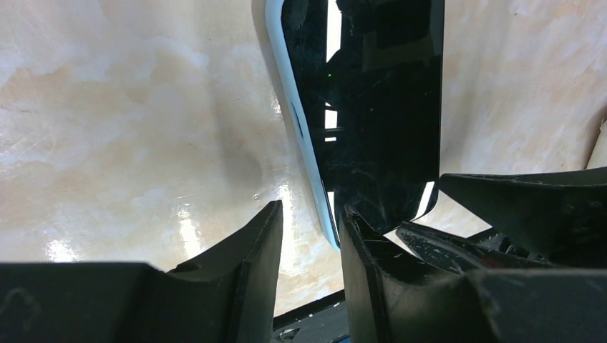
Farther one, pixel (369, 114) or pixel (149, 129)? -> pixel (369, 114)
Based on this photo, what's the distance between pixel (149, 129) and pixel (358, 207)? -> 108 mm
What distance is pixel (510, 20) from the camera at? -> 168 mm
What's farther from the viewpoint: pixel (12, 181) or pixel (358, 207)? -> pixel (358, 207)
what depth is pixel (227, 128) at -> 131 mm
What distance is pixel (39, 188) from the camera at? -> 111 mm
